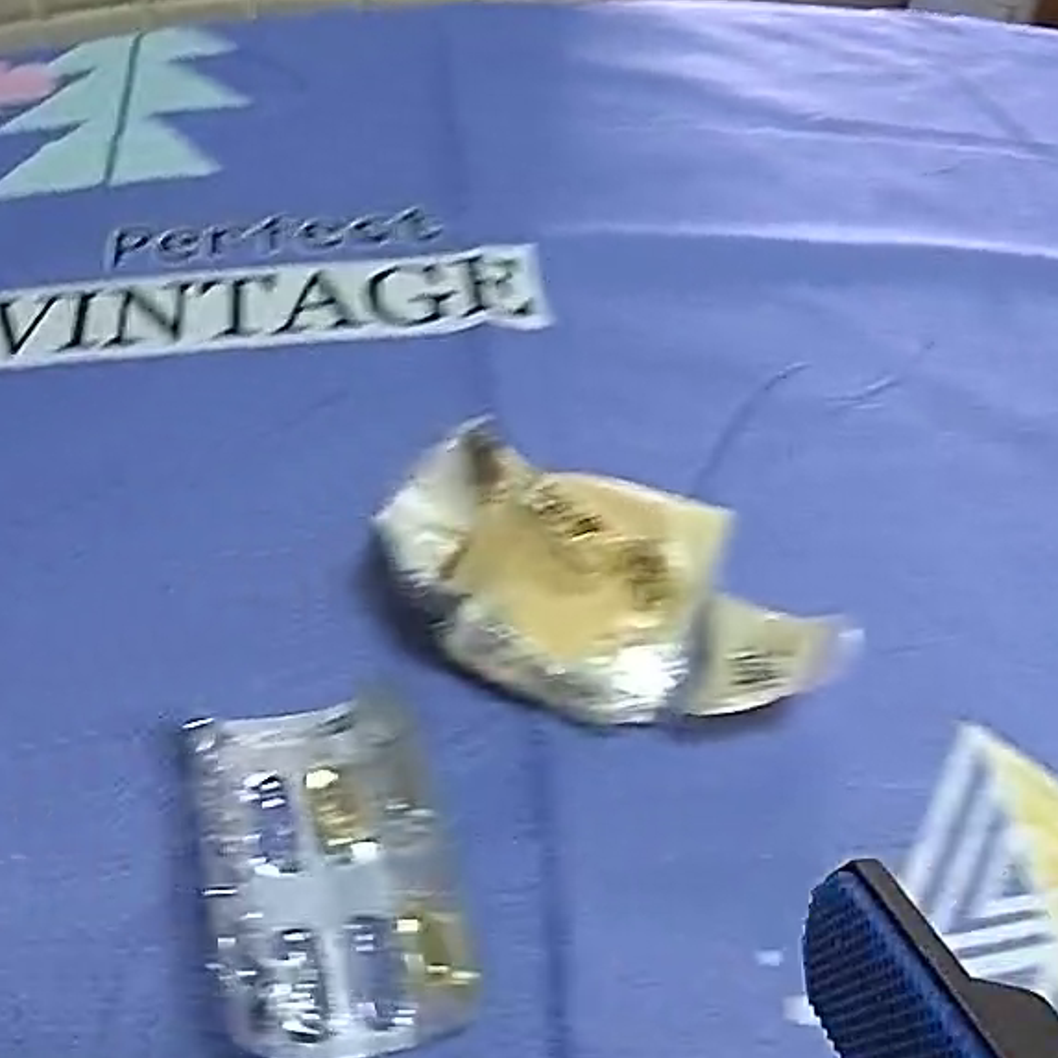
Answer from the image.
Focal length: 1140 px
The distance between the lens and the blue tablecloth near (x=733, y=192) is fourteen inches.
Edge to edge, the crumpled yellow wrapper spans two inches.
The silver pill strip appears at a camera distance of eight inches.
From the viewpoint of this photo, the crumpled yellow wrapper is nine inches away.
